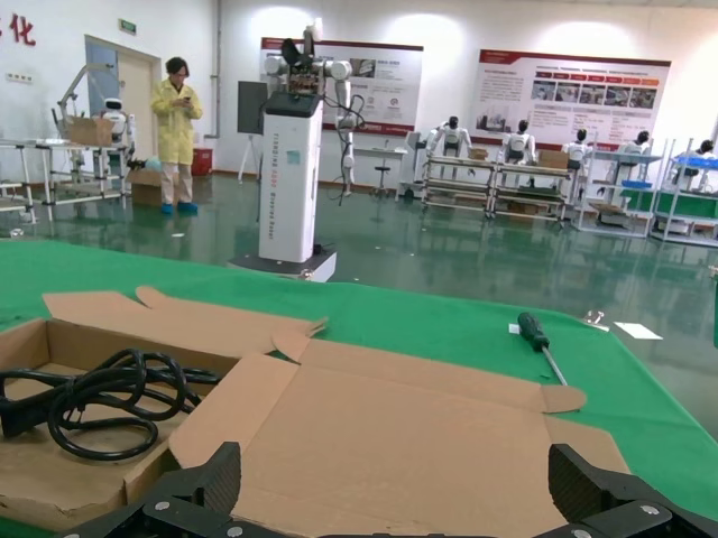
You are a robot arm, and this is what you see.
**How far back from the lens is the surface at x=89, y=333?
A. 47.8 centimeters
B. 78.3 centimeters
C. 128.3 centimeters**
A

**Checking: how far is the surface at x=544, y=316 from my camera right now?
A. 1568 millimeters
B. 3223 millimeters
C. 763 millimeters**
C

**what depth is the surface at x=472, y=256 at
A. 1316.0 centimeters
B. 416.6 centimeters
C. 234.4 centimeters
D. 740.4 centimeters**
B

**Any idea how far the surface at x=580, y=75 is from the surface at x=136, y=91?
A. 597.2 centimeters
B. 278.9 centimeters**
A

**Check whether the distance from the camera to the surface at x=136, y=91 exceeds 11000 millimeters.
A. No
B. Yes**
A

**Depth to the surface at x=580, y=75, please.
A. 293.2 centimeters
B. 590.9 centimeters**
B

